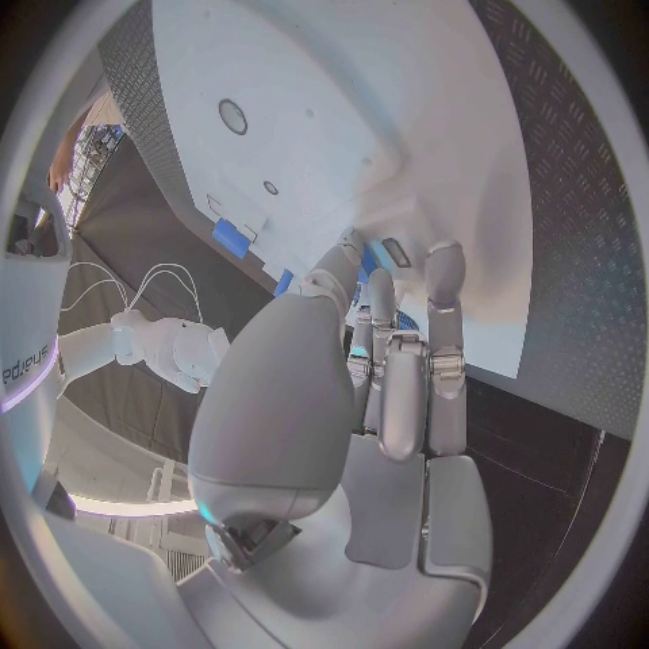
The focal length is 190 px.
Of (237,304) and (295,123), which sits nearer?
(295,123)

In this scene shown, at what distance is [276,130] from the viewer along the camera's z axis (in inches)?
2.95

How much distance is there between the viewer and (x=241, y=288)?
39.55 inches

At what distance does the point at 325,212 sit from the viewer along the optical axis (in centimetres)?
11.9

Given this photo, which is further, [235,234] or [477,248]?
[235,234]

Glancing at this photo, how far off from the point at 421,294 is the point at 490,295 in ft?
0.195

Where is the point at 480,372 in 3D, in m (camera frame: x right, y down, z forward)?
(0.212, 0.052, 0.195)

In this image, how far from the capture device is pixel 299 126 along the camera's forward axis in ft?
0.225

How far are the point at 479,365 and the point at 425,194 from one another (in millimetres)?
204

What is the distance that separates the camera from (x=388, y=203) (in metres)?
0.091

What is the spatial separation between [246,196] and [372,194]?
138 millimetres

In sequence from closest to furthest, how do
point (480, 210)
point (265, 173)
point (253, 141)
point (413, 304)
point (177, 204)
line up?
point (480, 210), point (253, 141), point (265, 173), point (413, 304), point (177, 204)

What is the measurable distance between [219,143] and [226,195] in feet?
0.209

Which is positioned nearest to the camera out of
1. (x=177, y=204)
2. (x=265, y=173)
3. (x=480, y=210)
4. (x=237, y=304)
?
(x=480, y=210)

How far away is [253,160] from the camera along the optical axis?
0.104 metres

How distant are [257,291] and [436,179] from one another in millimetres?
1097

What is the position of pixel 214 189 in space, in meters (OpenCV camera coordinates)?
(-0.120, -0.116, 0.153)

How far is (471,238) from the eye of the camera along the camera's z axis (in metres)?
0.075

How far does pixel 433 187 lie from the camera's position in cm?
6.8

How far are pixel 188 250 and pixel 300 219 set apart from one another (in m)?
1.068

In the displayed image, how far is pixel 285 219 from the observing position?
16.2 cm

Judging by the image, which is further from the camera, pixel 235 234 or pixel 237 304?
pixel 237 304

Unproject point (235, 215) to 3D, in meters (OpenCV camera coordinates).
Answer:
(-0.100, -0.097, 0.173)
